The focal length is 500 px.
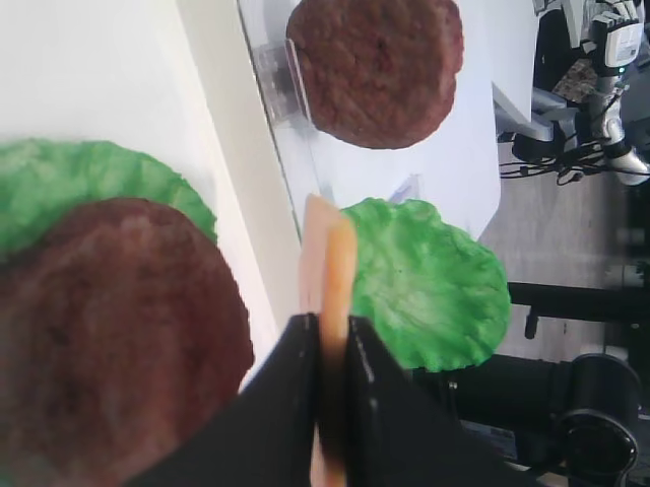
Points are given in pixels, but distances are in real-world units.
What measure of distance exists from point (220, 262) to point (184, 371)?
1.45 inches

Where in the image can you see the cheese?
(328, 259)

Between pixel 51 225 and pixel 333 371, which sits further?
pixel 51 225

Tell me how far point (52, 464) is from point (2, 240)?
59 mm

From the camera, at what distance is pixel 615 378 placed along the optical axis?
44.0cm

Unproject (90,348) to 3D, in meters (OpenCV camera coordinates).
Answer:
(-0.062, 0.034, 0.132)

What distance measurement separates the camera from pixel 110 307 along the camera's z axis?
13.7cm

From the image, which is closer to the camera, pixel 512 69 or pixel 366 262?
pixel 366 262

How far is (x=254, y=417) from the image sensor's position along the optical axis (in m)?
0.075

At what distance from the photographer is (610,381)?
1.429ft

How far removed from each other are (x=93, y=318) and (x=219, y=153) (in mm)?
109

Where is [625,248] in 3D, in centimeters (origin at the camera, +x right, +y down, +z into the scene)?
(201.6, 18.3, 338.6)

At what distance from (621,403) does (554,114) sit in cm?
83.2

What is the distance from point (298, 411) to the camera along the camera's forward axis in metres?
0.078

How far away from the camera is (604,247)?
3.402m

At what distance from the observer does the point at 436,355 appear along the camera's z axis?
304 millimetres

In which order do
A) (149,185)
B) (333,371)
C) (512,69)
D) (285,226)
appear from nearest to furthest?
(333,371) → (149,185) → (285,226) → (512,69)

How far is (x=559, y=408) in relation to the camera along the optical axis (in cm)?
42.8
